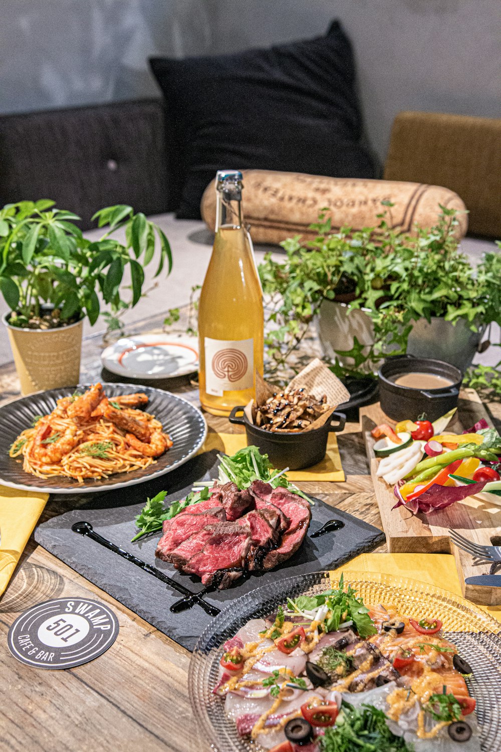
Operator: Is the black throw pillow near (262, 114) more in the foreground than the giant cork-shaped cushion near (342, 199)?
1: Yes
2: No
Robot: 2
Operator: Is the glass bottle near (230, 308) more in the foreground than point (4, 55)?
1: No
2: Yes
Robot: 2
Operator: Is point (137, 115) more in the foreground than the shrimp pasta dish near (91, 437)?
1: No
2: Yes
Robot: 1
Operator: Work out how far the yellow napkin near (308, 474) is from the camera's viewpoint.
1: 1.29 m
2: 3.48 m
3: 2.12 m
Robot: 1
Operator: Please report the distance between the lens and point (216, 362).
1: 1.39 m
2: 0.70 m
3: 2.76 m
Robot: 1
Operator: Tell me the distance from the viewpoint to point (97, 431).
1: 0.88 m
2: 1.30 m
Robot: 2
